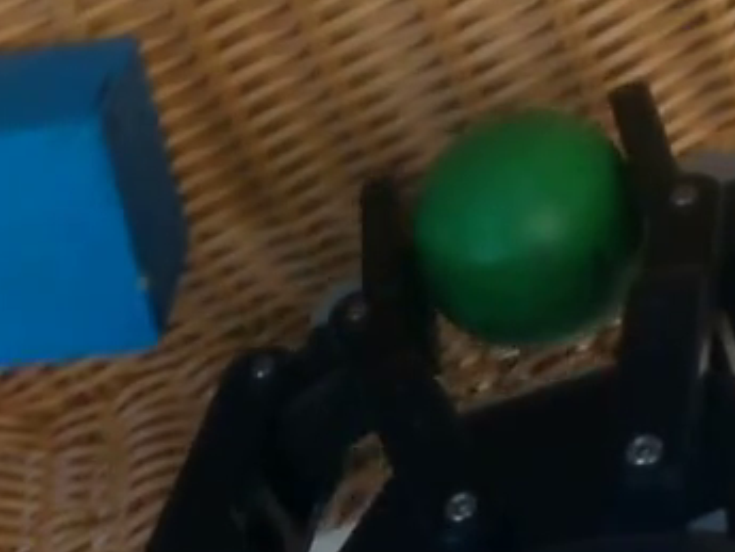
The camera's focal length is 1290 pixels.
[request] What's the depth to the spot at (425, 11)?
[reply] roughly 29.1 cm
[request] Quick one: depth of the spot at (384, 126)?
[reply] roughly 30.2 cm
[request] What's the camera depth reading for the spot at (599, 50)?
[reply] roughly 29.6 cm
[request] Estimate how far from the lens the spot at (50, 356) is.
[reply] roughly 26.9 cm
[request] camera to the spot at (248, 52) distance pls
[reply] roughly 29.4 cm
